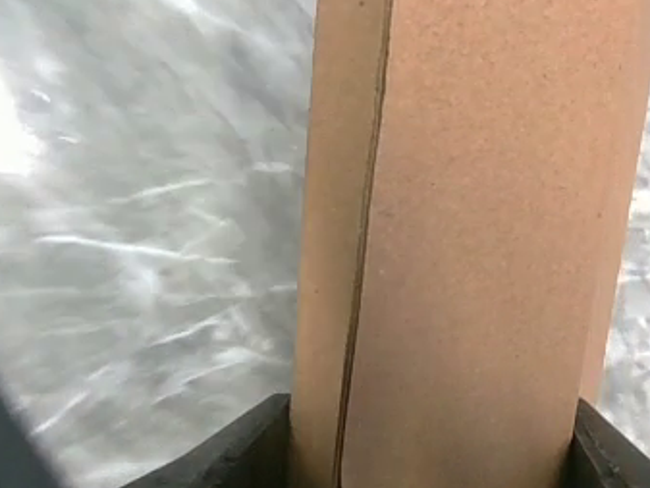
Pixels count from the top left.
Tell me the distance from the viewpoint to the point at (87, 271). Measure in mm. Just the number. 232
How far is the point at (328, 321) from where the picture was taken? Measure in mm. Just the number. 110
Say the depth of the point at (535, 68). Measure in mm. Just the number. 100
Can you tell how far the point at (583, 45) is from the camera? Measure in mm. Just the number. 101
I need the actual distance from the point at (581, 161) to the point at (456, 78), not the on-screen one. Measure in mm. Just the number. 22
